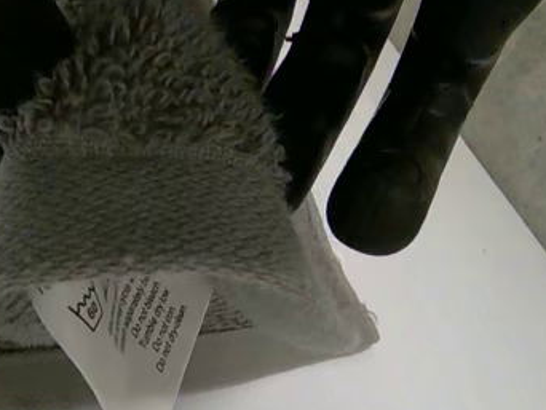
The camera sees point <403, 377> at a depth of 41 cm.
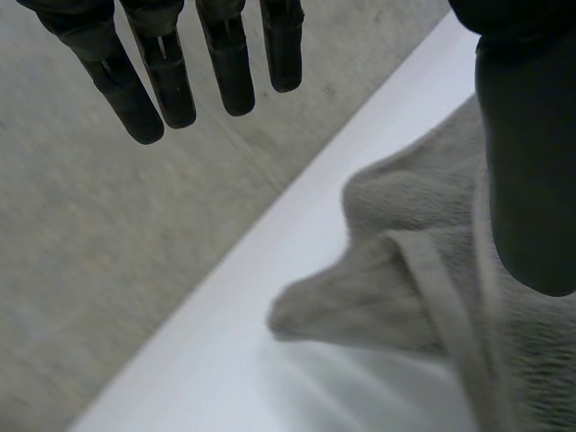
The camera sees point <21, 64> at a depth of 54 cm.
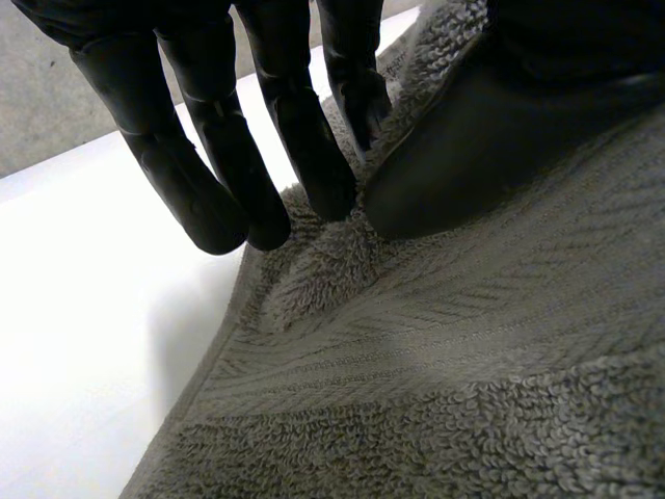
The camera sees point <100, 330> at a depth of 23 cm.
